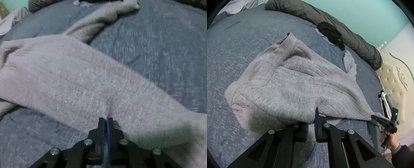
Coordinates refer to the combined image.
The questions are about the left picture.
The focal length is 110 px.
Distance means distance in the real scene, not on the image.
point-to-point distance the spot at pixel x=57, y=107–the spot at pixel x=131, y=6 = 43.1cm
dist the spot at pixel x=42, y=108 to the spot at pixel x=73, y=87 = 6.8cm
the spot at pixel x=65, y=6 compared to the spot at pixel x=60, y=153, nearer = the spot at pixel x=60, y=153
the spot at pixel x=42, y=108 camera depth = 15.8cm
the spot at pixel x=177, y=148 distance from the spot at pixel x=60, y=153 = 16.1cm
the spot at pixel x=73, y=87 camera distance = 16.0cm
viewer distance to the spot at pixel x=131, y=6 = 33.5cm
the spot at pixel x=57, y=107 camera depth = 15.2cm
